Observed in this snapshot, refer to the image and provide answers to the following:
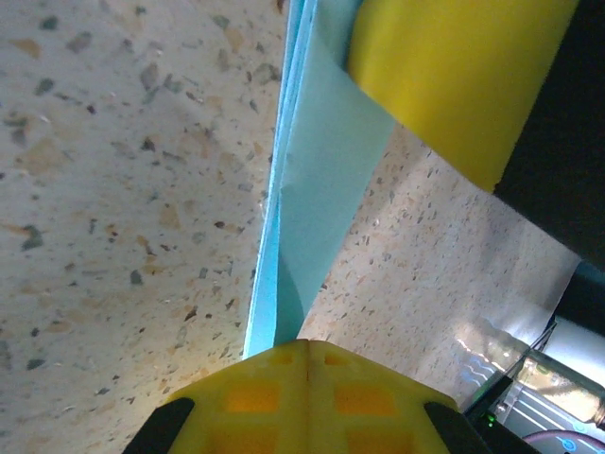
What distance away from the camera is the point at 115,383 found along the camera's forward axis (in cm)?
6.8

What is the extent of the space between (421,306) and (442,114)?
11.5 centimetres

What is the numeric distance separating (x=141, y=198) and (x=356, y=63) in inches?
1.87

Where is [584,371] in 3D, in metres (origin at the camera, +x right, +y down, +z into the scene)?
(0.422, 0.216, 0.544)

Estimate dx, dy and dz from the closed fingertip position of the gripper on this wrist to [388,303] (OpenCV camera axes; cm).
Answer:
(3.0, -0.6, 4.1)

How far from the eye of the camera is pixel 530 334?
0.43 metres

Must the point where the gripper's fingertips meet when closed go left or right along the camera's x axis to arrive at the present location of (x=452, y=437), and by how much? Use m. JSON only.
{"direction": "right", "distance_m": 0.021}

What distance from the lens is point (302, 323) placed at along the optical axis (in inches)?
3.93

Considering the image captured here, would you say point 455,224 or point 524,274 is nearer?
point 455,224

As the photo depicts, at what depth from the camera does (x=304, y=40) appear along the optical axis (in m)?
0.07

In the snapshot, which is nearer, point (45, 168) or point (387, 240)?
point (45, 168)

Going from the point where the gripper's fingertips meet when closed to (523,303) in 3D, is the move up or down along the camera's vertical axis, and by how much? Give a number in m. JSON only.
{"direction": "down", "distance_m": 0.033}

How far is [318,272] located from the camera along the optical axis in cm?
9.7

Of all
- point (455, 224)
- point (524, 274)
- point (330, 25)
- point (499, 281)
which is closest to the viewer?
point (330, 25)

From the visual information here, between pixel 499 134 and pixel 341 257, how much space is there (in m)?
0.06

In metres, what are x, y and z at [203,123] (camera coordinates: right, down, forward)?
(-0.016, -0.017, 0.060)

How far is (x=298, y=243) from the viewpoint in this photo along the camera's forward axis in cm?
8.8

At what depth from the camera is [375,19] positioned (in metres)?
0.07

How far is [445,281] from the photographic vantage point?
0.17 metres

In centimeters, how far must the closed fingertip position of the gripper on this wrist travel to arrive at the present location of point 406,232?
5.5

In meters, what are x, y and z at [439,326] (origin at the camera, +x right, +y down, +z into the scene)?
(0.069, 0.051, 0.186)

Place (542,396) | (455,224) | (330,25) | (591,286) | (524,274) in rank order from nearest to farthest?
(330,25), (455,224), (524,274), (542,396), (591,286)

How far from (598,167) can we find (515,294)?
0.899 ft

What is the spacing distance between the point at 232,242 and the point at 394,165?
0.05 metres

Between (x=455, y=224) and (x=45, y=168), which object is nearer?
(x=45, y=168)

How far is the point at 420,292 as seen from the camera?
5.96 inches
